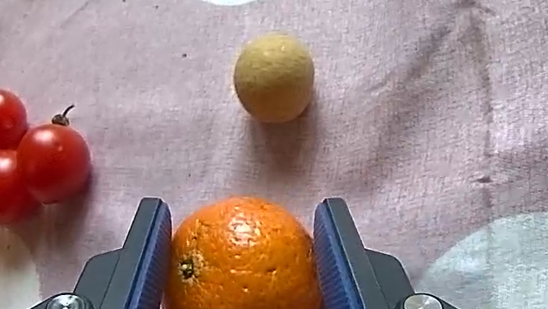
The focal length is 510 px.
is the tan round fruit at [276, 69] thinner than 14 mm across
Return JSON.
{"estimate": false}
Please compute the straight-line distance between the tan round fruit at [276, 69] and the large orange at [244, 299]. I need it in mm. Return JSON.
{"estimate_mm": 68}
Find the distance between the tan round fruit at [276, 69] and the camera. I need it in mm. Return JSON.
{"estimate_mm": 149}
